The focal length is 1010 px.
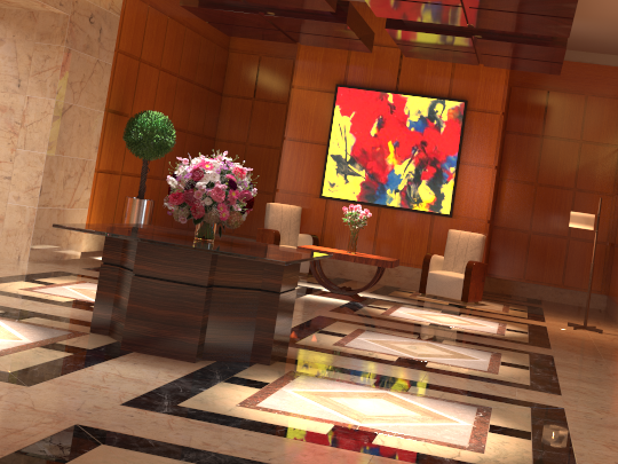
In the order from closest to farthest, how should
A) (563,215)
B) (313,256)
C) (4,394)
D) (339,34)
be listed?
(4,394) → (313,256) → (339,34) → (563,215)

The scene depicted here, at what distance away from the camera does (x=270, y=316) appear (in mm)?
7015

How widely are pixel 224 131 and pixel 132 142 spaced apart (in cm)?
486

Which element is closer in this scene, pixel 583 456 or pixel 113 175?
pixel 583 456

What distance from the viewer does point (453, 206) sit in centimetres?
1491

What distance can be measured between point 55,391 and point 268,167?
41.1 feet

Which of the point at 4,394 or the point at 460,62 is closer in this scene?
the point at 4,394

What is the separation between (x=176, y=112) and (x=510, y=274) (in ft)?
19.9

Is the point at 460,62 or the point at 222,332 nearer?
the point at 222,332

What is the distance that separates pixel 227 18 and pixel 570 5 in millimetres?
5264

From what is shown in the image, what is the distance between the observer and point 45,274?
10333 millimetres

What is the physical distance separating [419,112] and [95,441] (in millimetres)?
11023

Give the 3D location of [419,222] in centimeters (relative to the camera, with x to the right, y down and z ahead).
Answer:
(163, -14, 1501)

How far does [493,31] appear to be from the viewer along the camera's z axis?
38.4 feet

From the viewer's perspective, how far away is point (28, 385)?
5.41 metres

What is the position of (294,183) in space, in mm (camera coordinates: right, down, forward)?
(-216, -733, 15395)

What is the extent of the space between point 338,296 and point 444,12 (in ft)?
12.1

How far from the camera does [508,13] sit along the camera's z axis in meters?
10.1

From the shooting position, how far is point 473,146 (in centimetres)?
1484

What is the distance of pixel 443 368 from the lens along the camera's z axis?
8029 mm

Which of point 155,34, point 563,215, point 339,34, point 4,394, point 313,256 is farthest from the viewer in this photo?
point 563,215

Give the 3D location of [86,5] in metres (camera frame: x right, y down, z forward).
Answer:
(-2.54, -2.58, 11.42)

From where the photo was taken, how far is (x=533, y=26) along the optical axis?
10586 millimetres
